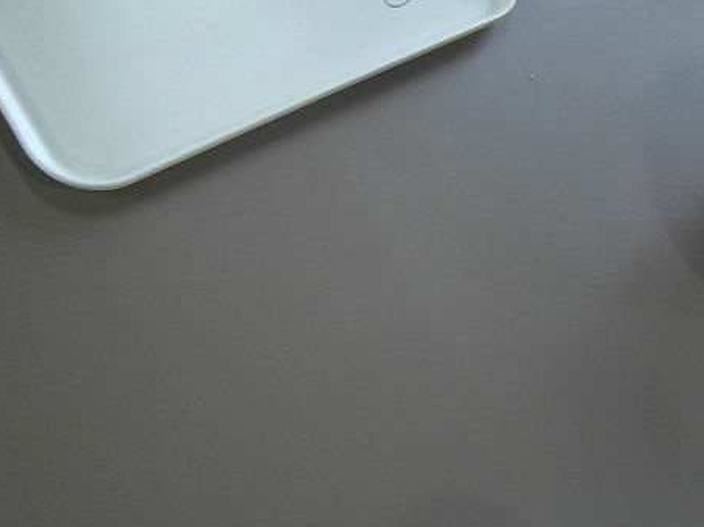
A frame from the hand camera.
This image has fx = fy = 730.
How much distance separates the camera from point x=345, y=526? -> Maybe 351 millimetres.
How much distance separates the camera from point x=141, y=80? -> Maybe 386 millimetres.
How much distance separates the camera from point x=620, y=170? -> Maybe 456 millimetres.
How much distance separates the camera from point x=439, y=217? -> Maybe 412 millimetres.
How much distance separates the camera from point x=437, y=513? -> Maybe 364 millimetres.
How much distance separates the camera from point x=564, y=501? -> Maybe 384 millimetres.
